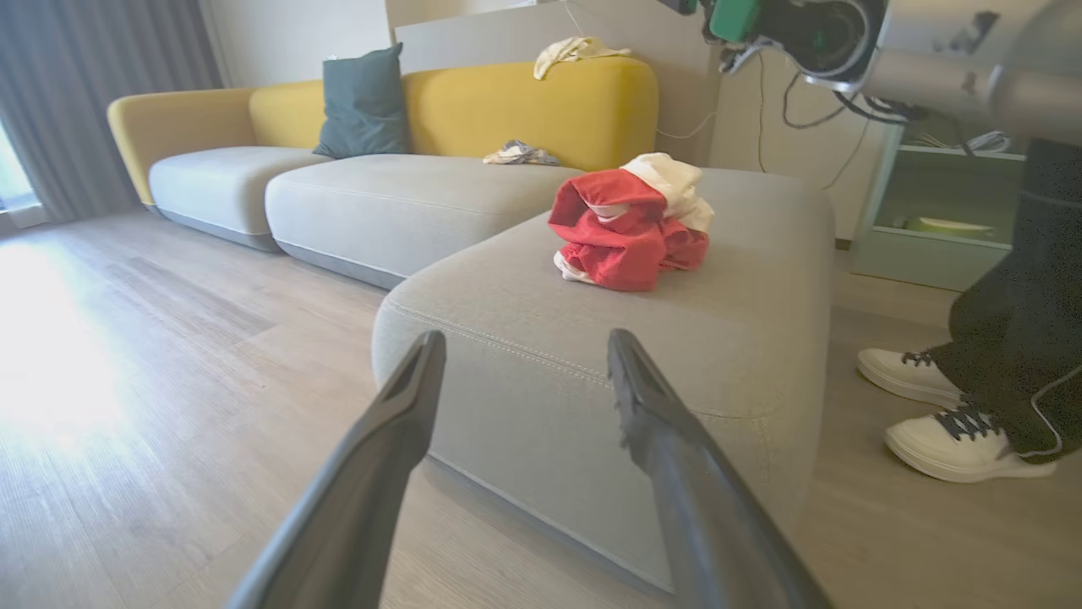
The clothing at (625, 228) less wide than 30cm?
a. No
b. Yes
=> b.
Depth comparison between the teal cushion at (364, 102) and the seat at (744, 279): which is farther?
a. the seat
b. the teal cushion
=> b.
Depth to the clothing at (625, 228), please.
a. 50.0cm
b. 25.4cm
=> a.
